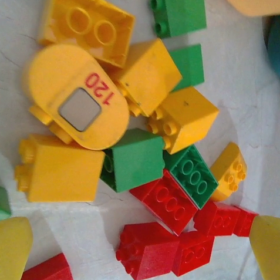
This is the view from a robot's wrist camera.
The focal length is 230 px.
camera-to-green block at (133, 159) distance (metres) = 0.151
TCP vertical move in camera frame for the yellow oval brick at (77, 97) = up
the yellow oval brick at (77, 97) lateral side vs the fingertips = left
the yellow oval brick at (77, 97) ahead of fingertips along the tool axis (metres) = 0.051
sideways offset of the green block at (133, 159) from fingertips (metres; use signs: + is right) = -0.004
